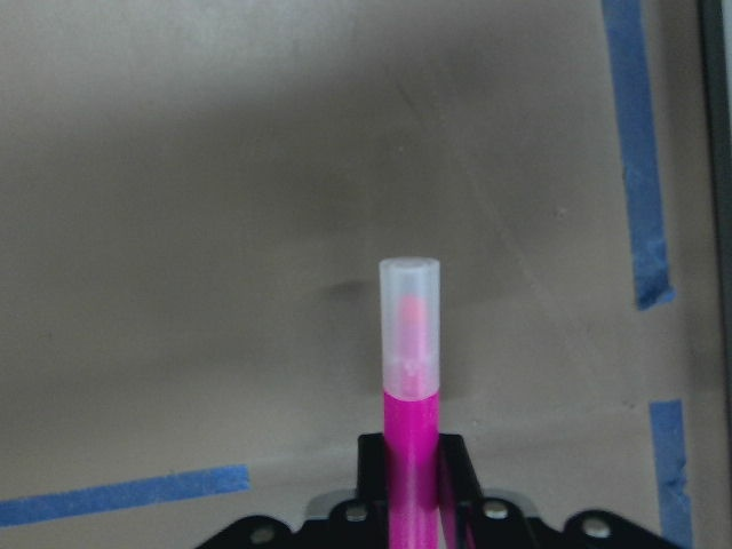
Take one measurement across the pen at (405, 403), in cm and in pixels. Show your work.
Physical size ~ 1.5 cm
Opposite edges: (384, 403), (438, 403)
Apparent size = 438 - 384 = 54 px
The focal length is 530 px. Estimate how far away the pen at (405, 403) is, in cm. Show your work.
Depth = focal length * physical size / apparent size = 530 * 1.5 / 54 = 14.7 cm
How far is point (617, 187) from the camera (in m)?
0.157
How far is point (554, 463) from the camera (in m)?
0.176
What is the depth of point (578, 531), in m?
0.104
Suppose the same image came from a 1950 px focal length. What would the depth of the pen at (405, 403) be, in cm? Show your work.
Depth = focal length * physical size / apparent size = 1950 * 1.5 / 54 = 54.2 cm
